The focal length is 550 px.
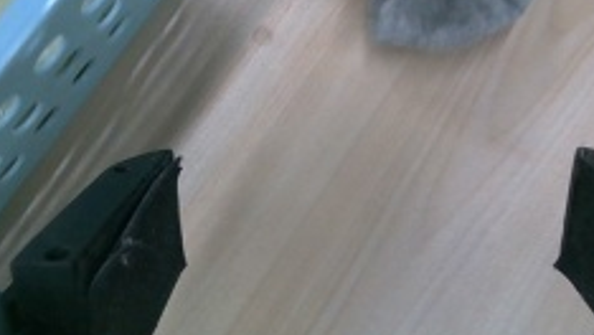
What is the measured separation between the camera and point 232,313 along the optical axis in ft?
0.565

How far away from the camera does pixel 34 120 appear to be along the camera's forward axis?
13.2 cm

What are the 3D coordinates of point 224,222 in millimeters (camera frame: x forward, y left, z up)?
(171, 22, -17)

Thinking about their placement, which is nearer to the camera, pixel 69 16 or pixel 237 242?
pixel 69 16

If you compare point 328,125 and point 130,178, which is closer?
point 130,178

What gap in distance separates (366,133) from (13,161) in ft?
0.331

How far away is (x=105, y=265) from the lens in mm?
72

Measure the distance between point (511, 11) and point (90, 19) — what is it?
119 mm

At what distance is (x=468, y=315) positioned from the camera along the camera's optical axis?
7.19 inches

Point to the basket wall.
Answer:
(13, 112)

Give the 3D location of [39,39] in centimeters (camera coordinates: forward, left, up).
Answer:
(8.7, 4.0, 2.0)

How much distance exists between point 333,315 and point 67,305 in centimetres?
12.0

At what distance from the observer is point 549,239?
18.6 centimetres

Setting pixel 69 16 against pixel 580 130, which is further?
pixel 580 130

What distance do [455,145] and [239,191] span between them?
0.237 ft

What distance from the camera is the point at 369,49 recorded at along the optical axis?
0.579 feet

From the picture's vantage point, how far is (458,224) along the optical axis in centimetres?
18.2

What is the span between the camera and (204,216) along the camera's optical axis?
170mm
